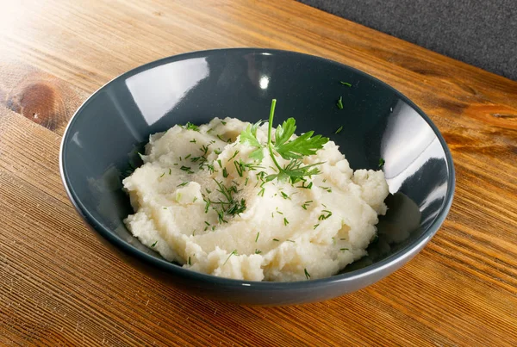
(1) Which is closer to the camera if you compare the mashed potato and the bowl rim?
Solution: The bowl rim.
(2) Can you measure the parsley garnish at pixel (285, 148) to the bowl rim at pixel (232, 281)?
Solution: Around 116 mm.
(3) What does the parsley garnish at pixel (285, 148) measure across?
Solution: Around 46 mm.
